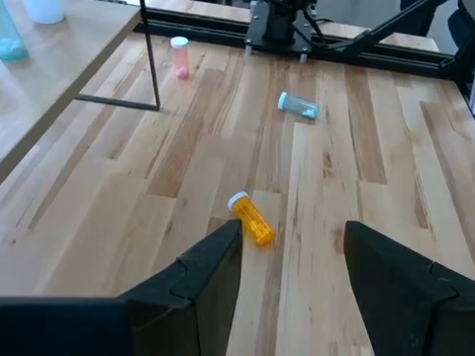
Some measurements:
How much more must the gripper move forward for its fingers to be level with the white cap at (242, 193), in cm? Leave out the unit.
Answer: 23.7
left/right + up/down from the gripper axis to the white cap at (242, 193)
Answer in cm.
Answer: left by 4.2; down by 8.1
